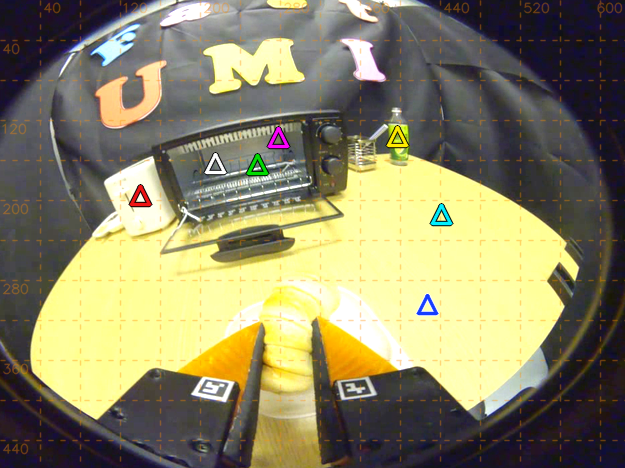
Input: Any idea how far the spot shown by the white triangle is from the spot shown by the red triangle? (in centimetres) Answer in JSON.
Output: {"estimate_cm": 22.4}
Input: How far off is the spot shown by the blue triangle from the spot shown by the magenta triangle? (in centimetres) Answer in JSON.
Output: {"estimate_cm": 50.3}
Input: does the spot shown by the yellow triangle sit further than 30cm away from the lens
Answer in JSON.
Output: {"estimate": true}
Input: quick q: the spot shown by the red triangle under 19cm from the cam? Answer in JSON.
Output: {"estimate": false}
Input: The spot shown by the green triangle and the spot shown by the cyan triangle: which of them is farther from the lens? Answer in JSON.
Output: {"estimate": "spot shown by the green triangle"}
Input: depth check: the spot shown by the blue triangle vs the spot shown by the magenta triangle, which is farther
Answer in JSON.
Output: {"estimate": "spot shown by the magenta triangle"}
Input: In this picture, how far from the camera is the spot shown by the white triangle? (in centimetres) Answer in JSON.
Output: {"estimate_cm": 48.4}
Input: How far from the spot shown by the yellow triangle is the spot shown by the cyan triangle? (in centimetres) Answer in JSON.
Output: {"estimate_cm": 33.0}
